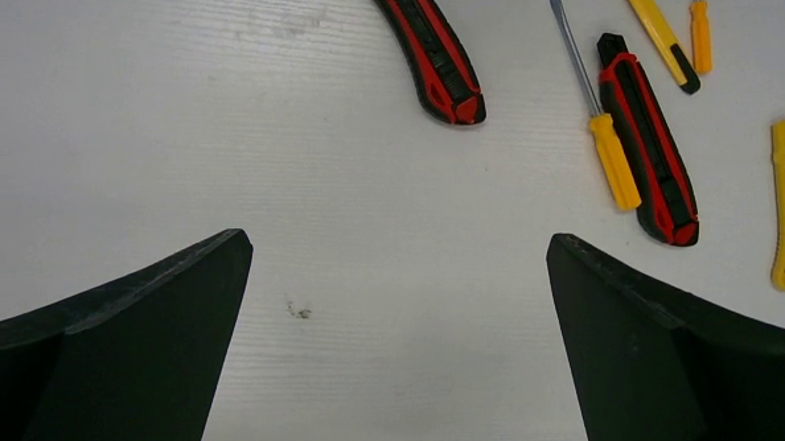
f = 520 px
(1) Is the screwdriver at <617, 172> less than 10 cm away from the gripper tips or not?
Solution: no
